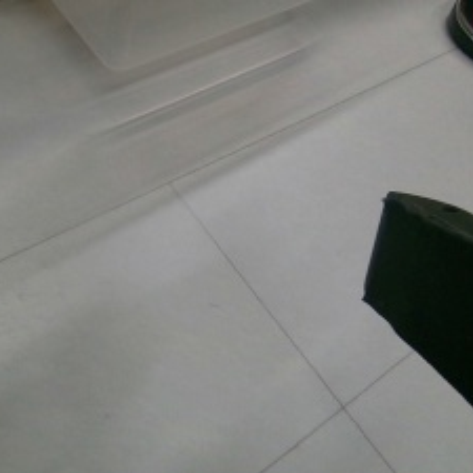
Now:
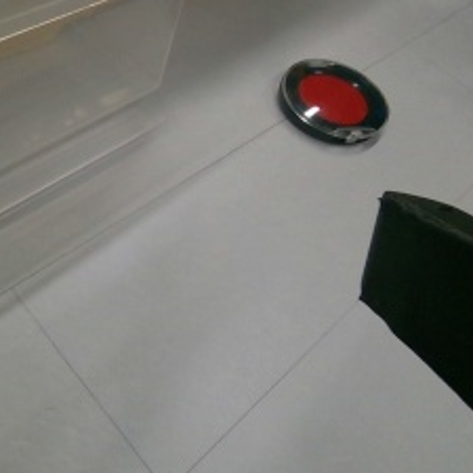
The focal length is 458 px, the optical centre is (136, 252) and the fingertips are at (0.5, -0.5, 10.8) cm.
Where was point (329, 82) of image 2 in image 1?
out of view
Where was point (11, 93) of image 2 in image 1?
out of view
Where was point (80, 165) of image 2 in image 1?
[235, 72]
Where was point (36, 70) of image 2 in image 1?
out of view
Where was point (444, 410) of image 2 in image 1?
out of view
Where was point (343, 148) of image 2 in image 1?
out of view
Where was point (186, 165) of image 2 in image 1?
[347, 83]
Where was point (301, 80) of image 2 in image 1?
out of view
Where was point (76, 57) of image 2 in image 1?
out of view
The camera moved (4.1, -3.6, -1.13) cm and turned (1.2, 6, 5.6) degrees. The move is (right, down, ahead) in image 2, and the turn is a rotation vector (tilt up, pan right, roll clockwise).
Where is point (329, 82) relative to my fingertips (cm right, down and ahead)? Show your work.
In image 1: out of view, so can't triangulate
Estimated depth ≈ 26.0 cm
Right of the camera = (x − centre x) × depth ÷ focal length = (329 − 136) × 26.0 ÷ 458 = 11.0 cm
Down from the camera = (y − centre y) × depth ÷ focal length = (82 − 252) × 26.0 ÷ 458 = -9.7 cm
From the fingertips = (right, down, depth) − fingertips = (11.0, -9.7, 26.0) − (0.5, -0.5, 10.8) = (10.5, -9.2, 15.2) cm
Between the fingers? no
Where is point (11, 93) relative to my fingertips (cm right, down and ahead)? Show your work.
In image 1: out of view, so can't triangulate
Estimated depth ≈ 18.3 cm
Right of the camera = (x − centre x) × depth ÷ focal length = (11 − 136) × 18.3 ÷ 458 = -5.0 cm
Down from the camera = (y − centre y) × depth ÷ focal length = (93 − 252) × 18.3 ÷ 458 = -6.4 cm
From the fingertips = (right, down, depth) − fingertips = (-5.0, -6.4, 18.3) − (0.5, -0.5, 10.8) = (-5.5, -5.9, 7.5) cm
Between the fingers? no
